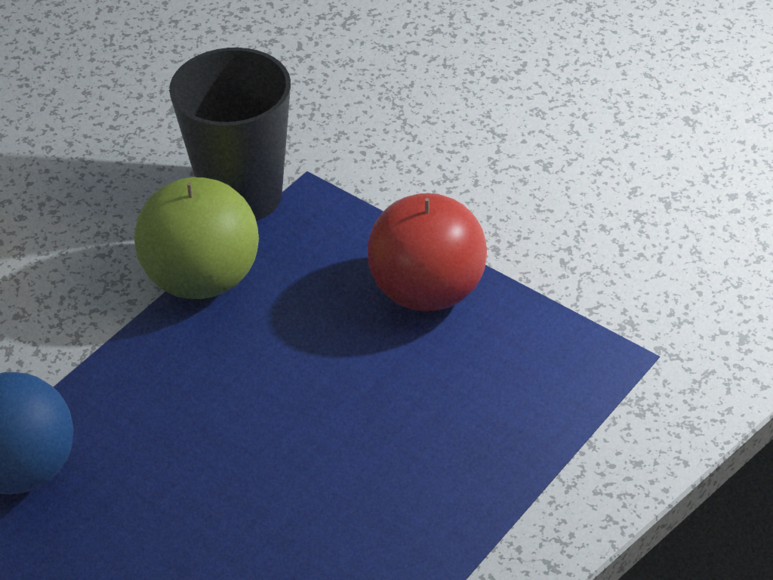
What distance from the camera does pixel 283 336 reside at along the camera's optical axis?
3.311 ft

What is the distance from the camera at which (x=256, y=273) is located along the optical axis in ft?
3.431

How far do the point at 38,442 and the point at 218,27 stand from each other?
43.1cm

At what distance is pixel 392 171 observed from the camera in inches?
43.70

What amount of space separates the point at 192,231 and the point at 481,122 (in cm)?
25.3

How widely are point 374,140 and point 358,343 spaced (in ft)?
0.608

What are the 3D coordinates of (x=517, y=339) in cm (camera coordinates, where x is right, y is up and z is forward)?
(7.8, -3.0, 100.4)

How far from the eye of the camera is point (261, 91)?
1.065 metres

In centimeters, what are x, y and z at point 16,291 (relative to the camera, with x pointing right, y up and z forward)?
(-23.0, -0.1, 104.0)

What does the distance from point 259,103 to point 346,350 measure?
0.591 feet

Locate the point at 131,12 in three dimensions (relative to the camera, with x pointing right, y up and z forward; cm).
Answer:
(-18.8, 20.4, 123.4)

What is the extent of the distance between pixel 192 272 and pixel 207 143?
84 millimetres

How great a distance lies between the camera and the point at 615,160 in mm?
1114

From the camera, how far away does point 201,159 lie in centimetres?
103.6

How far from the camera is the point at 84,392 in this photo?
0.981m

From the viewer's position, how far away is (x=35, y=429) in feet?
2.924

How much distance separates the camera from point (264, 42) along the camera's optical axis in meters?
1.207

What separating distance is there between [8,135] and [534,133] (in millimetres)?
357

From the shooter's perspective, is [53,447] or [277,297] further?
[277,297]

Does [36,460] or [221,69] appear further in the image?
[221,69]
